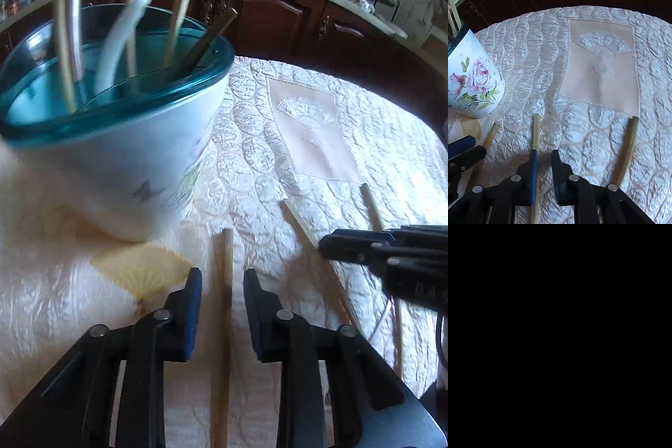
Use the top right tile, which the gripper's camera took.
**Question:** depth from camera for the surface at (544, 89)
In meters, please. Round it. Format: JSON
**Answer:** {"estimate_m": 0.16}

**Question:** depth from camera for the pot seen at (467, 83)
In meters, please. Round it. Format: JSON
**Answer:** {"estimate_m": 0.11}

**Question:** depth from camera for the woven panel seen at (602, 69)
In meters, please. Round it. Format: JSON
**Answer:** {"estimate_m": 0.14}

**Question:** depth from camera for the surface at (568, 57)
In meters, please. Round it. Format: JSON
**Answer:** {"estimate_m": 0.16}

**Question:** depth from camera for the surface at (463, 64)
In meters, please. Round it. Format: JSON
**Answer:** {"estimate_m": 0.09}

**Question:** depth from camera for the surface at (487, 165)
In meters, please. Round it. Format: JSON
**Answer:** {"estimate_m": 0.13}

